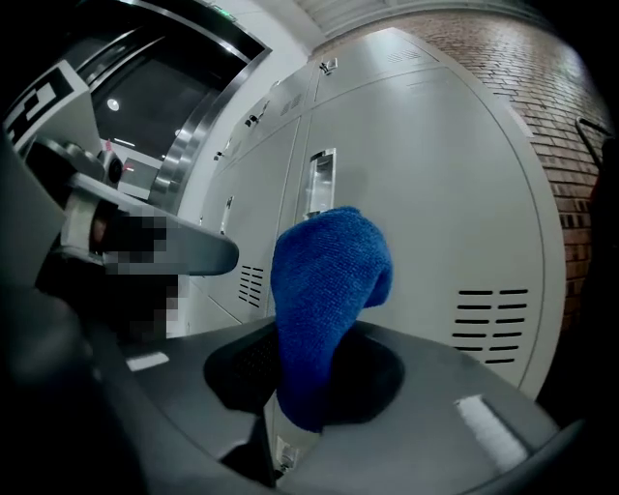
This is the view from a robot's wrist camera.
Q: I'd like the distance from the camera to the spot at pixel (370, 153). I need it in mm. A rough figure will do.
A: It's 145 mm away.
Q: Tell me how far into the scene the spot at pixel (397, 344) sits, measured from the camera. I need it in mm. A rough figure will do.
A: About 53 mm.
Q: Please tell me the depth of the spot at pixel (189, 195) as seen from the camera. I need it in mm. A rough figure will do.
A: Close to 568 mm.
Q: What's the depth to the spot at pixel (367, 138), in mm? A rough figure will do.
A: Maybe 151 mm.
